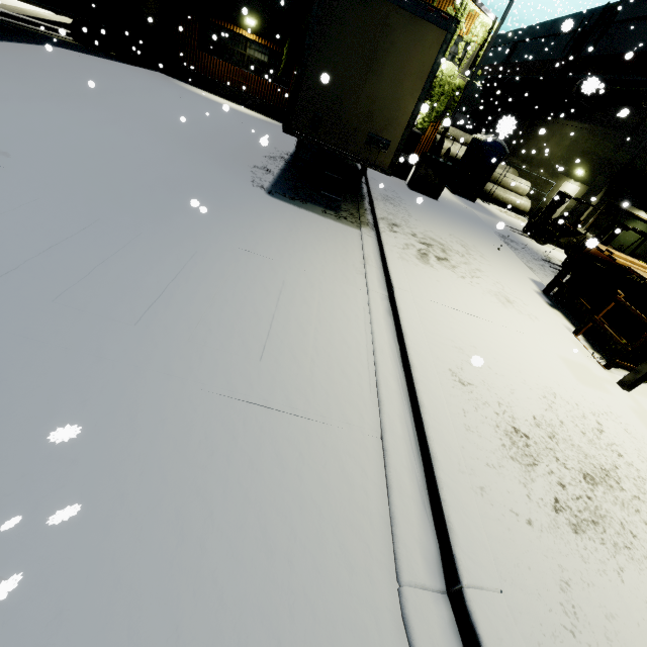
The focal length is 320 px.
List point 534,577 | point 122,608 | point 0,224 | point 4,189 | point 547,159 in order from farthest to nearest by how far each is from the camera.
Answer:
point 547,159 → point 4,189 → point 0,224 → point 534,577 → point 122,608

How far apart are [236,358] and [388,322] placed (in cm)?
260

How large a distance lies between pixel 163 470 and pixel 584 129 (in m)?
25.3

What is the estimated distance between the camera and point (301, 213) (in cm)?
773

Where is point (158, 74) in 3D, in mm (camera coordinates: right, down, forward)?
(-9021, -13601, 17656)

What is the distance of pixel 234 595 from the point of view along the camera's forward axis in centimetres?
212

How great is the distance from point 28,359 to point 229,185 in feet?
19.3

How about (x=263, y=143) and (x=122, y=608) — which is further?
(x=263, y=143)

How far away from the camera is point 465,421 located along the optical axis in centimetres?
378

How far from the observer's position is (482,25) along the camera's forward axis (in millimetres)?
17047

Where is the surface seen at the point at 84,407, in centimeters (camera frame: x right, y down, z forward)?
(-198, 70, 268)

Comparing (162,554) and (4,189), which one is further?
(4,189)

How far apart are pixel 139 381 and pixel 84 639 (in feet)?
5.82

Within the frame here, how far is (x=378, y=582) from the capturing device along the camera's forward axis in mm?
2475

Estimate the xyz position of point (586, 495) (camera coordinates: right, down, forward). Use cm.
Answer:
(289, 189, 355)

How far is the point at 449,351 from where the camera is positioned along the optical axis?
483cm

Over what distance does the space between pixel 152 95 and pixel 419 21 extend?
31.9 feet

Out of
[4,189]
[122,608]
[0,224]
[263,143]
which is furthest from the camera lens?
[263,143]

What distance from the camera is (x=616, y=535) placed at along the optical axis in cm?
327

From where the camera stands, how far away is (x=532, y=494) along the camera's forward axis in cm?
329

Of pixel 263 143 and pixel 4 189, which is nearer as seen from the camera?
pixel 4 189

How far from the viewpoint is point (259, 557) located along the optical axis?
2326 mm

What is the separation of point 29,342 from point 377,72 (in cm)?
731
